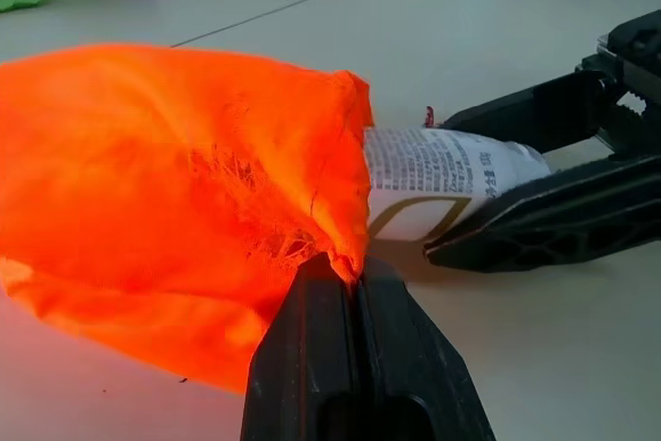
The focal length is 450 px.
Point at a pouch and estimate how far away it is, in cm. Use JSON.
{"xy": [137, 177], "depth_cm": 12.1}
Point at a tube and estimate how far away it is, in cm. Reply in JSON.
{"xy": [434, 177], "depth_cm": 13.0}
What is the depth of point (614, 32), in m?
0.142
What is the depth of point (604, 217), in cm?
11.7
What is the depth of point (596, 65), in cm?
15.2
